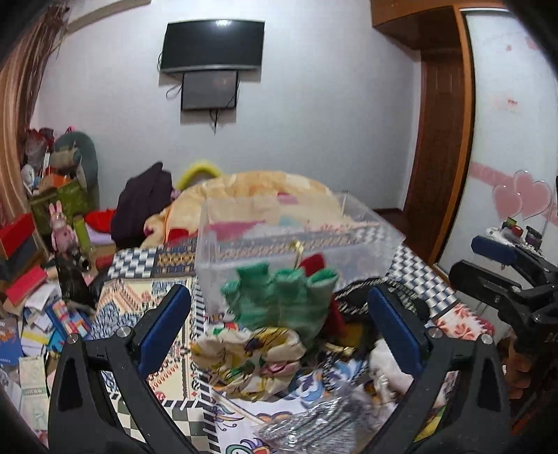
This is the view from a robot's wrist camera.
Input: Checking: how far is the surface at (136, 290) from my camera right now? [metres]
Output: 0.239 metres
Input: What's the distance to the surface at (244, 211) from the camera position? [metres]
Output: 0.343 metres
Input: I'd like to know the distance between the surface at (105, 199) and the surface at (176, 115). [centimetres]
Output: 90.2 centimetres
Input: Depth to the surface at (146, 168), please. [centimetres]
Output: 137.3 centimetres
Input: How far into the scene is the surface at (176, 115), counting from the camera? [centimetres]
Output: 128.2 centimetres
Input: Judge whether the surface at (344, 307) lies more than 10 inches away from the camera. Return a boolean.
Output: False
